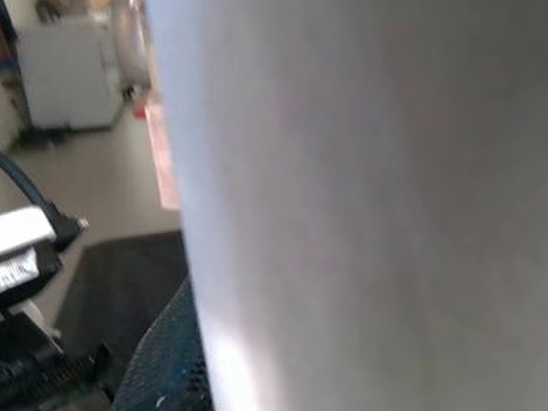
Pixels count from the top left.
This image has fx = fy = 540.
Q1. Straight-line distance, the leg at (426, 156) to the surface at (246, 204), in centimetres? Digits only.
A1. 1.9

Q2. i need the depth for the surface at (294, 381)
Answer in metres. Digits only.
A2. 0.062

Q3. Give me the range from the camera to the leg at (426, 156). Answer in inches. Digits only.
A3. 1.8

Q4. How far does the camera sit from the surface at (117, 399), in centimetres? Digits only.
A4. 6.8

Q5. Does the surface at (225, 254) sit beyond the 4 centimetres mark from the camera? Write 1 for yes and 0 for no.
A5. 1

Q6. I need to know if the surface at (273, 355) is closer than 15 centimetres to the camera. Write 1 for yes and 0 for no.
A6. 1

